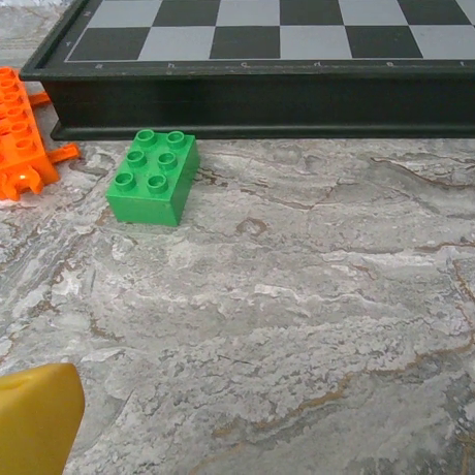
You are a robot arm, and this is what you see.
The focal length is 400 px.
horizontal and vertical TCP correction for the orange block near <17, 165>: Left by 132 mm, up by 14 mm
